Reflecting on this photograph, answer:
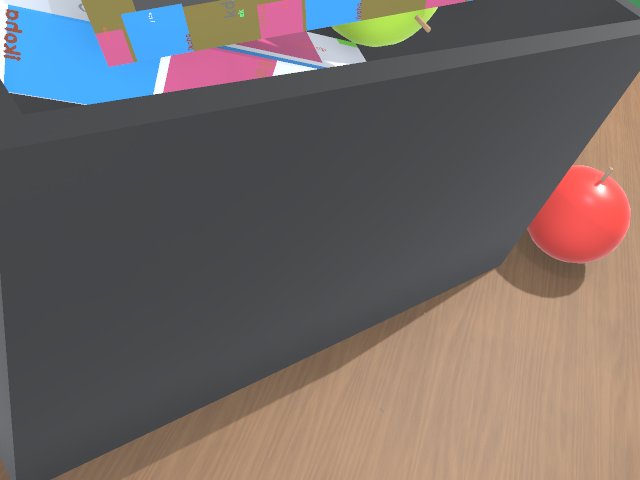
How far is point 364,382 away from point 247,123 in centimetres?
19.1

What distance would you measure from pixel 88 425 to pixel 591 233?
307 millimetres

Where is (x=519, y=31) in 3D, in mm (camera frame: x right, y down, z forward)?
(108, -113, 359)

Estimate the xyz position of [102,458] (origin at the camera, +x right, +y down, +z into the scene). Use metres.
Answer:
(-0.089, 0.089, 0.270)

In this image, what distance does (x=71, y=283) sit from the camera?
0.181 meters

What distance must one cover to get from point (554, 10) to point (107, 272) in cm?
26.9

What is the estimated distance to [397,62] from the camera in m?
0.211

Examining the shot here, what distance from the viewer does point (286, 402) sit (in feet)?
1.024

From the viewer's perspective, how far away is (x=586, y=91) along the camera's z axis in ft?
0.995

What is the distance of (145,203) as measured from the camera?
0.176m

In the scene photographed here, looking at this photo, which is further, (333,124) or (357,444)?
(357,444)

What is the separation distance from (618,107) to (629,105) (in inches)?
0.74

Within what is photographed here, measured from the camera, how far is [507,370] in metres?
0.366

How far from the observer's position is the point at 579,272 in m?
0.444

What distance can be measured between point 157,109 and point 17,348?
0.268 ft

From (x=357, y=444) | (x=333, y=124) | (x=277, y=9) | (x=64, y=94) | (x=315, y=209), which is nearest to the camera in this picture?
(x=333, y=124)

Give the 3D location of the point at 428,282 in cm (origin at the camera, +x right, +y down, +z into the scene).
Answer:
(5.9, 2.3, 36.3)

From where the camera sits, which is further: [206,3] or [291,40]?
[291,40]

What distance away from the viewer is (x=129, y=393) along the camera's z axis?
0.810ft

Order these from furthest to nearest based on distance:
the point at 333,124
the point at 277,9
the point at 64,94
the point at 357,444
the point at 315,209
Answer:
the point at 357,444
the point at 64,94
the point at 277,9
the point at 315,209
the point at 333,124

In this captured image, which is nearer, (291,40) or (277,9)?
(277,9)

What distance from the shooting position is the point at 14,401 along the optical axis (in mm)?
205

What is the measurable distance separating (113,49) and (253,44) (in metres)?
0.067
